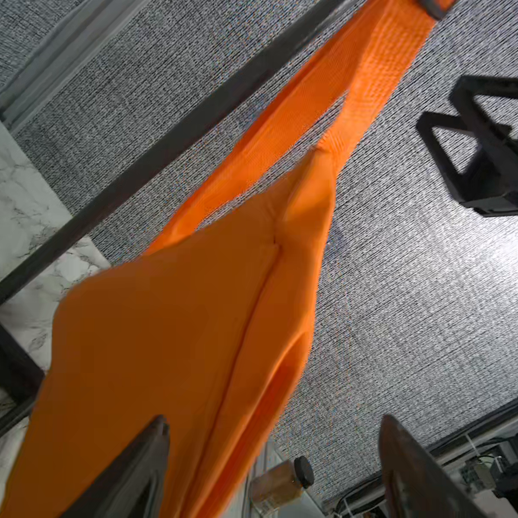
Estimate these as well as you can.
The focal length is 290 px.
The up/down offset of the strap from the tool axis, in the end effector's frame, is 4.3 inches up.
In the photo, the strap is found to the right of the gripper.
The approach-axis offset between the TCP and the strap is 5.0 inches.
